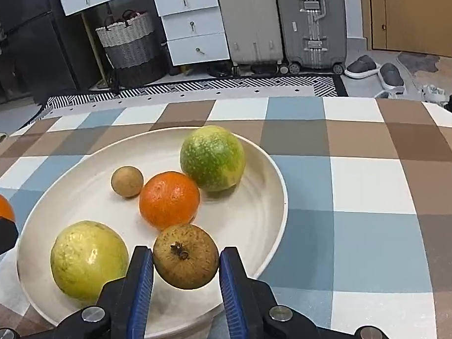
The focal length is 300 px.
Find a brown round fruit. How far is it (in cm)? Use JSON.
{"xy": [185, 252], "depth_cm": 12.3}
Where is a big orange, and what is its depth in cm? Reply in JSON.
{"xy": [169, 195], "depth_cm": 20.9}
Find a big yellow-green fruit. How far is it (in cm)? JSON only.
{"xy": [90, 257], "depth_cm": 16.2}
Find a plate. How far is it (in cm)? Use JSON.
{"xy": [248, 219], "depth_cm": 21.5}
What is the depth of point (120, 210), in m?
0.259
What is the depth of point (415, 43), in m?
1.575
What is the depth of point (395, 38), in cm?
162.6
